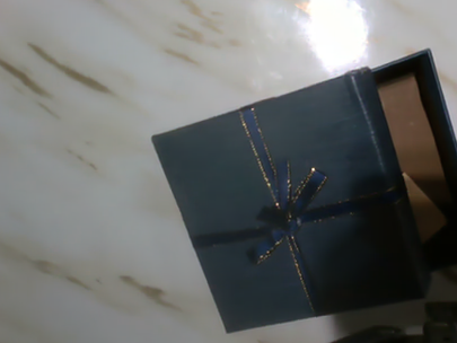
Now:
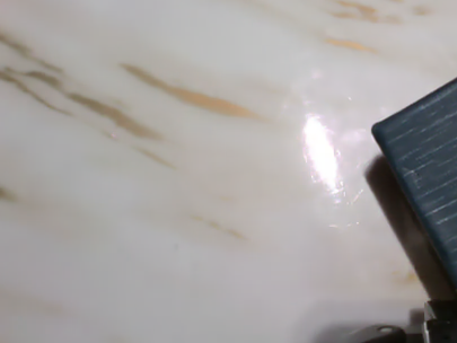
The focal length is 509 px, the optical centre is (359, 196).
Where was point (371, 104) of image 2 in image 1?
[192, 100]
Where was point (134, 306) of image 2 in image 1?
[31, 198]
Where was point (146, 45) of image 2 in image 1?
[46, 33]
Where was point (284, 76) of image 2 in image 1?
[136, 70]
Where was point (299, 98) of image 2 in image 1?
[144, 87]
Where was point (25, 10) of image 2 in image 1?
out of view
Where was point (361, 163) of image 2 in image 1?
hidden
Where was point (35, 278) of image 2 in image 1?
out of view
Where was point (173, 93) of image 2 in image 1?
[61, 69]
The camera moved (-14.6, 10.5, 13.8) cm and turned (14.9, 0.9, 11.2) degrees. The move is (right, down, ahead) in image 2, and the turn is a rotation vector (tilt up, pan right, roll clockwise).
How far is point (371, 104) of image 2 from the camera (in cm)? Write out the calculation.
Match in image 1: (192, 100)
Lens distortion: small
Corrected for the turn = (192, 100) rotated by (-14.9, -0.9, -11.2) degrees = (182, 268)
Parallax in x = 182 - 371 = -189 px
Pixels from centre = 182 - 359 = -177 px
Depth = (focal length * move right - pixels from centre * move ahead) / parallax = (509 * (-14.6) - (-177) * 13.8) / (-189) = (-7431.4 - (-2442.6)) / (-189) = -4988.8 / (-189) = 26.4 cm
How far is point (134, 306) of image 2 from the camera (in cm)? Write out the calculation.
Match in image 1: (31, 198)
Lens distortion: small
Corrected for the turn = (31, 198) rotated by (-14.9, -0.9, -11.2) degrees = (22, 404)
Parallax in x = 22 - 134 = -112 px
Pixels from centre = 22 - 359 = -337 px
Depth = (focal length * move right - pixels from centre * move ahead) / parallax = (509 * (-14.6) - (-337) * 13.8) / (-112) = (-7431.4 - (-4650.6)) / (-112) = -2780.8 / (-112) = 24.8 cm
